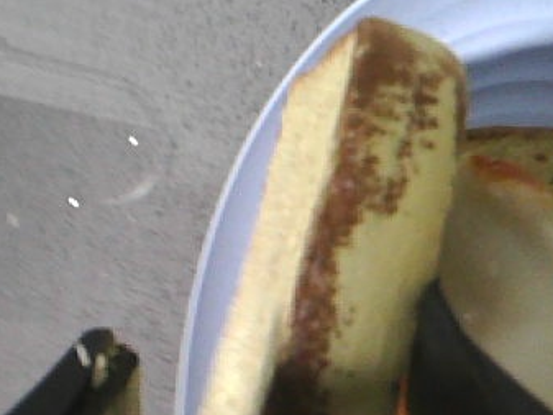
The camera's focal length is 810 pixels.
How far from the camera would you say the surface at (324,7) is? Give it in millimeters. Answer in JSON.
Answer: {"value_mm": 319}
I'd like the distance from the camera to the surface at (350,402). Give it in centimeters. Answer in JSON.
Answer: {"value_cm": 11.2}
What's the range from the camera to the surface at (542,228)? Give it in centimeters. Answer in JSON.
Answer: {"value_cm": 17.3}
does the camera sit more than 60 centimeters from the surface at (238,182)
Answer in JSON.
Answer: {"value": false}
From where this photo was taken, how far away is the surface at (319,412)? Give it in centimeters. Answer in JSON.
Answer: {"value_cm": 11.1}
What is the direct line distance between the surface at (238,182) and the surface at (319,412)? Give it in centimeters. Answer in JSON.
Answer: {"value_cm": 18.5}
